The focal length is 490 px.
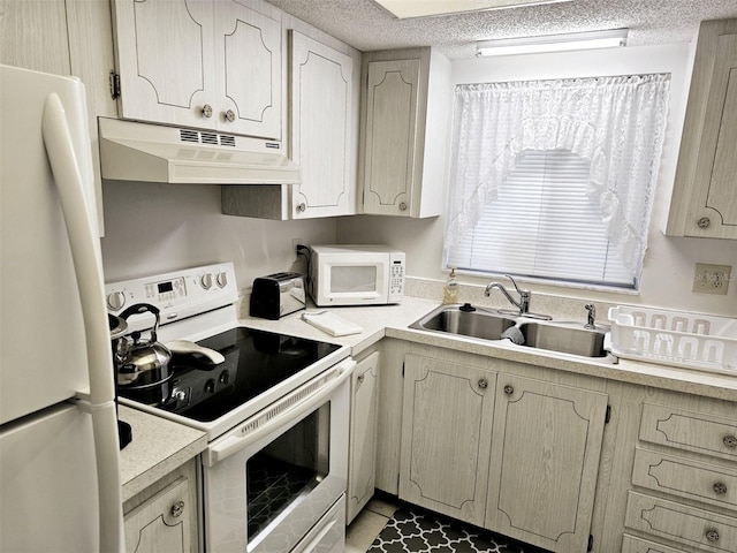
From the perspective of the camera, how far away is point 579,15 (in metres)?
1.78

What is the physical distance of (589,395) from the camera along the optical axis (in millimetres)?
1809

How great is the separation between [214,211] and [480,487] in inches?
63.1

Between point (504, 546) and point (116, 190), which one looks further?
point (504, 546)

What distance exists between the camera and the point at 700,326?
212 cm

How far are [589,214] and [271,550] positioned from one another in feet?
6.34

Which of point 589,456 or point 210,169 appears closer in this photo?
point 210,169

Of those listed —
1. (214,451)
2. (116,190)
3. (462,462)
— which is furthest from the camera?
(462,462)

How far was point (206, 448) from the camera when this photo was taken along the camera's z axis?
1.23m

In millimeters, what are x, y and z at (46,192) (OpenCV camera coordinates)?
(-430, -112, 660)

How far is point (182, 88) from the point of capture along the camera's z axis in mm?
1451

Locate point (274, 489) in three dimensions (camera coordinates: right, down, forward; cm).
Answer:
(-30, 67, 155)

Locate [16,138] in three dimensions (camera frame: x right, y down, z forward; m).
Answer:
(-0.44, -0.17, 0.62)

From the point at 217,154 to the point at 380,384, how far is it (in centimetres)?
123

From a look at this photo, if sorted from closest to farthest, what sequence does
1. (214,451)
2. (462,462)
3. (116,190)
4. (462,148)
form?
(214,451)
(116,190)
(462,462)
(462,148)

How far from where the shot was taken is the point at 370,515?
89.7 inches

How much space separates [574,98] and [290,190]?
1.37m

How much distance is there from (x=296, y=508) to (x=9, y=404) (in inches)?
45.1

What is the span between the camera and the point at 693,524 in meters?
1.73

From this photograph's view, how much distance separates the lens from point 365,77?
2354 mm

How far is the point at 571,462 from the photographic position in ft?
6.18

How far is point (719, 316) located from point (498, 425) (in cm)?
108

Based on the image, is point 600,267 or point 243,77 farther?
point 600,267
